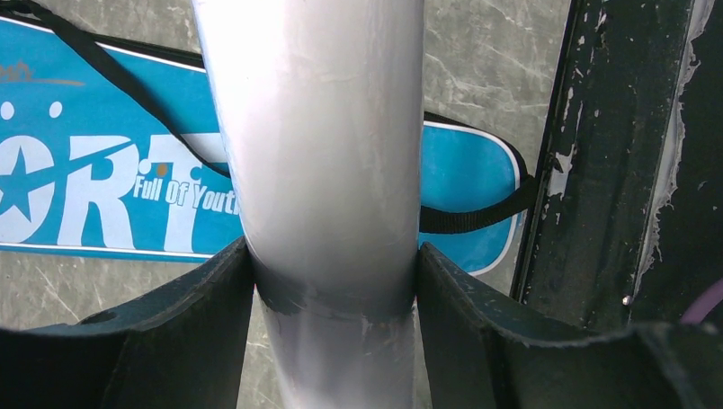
Prompt: Roughly how far is the spot at pixel (115,222) from the spot at pixel (382,164) in the actual scene (cm)?
Response: Looks like 32.1 centimeters.

Prompt: i need the depth for the spot at pixel (604,328)
I need it in cm.
Response: Maybe 25.2 centimeters.

Prompt: For this image, determine the depth of the spot at pixel (115,222). I need it in cm.
Response: That's 33.4 centimeters.

Prompt: the depth at the spot at pixel (417,74) (cm)?
Response: Depth: 10.2 centimeters.

Prompt: Does the camera see the spot at pixel (382,164) at a greater distance than the spot at pixel (559,253)? Answer yes or no.
Response: no

Prompt: Checking: how far is the spot at pixel (638,73) from the spot at pixel (417,74) (cm)?
Response: 23.6 centimeters

